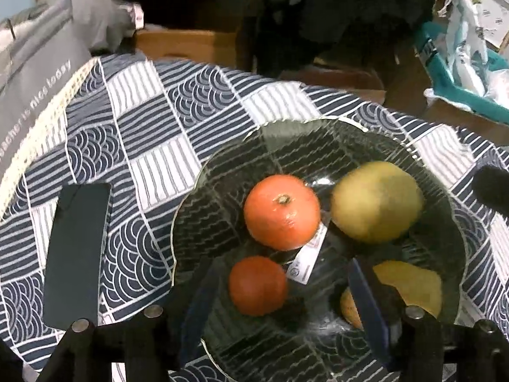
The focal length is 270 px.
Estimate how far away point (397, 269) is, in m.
0.180
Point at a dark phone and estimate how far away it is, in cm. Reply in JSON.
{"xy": [75, 254], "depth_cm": 19.7}
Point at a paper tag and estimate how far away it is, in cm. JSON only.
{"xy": [306, 258], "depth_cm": 23.4}
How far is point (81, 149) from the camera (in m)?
0.248
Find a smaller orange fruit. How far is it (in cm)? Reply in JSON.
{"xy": [257, 285], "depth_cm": 17.9}
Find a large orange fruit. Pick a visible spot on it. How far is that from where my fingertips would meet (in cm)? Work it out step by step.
Where the fingertips would meet: pixel (282, 259), depth ≈ 13.1 cm
Large orange fruit: pixel (283, 211), depth ≈ 19.9 cm
Ahead = object depth − fingertip depth = 19.9 − 13.1 = 6.8 cm
Right of the fingertips ≈ 0.0 cm
Down from the fingertips ≈ -1.9 cm
Total distance = √(ahead² + right² + down²) = √(6.8² + 0.0² + (-1.9)²) = 7.1 cm
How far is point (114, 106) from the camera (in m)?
0.282
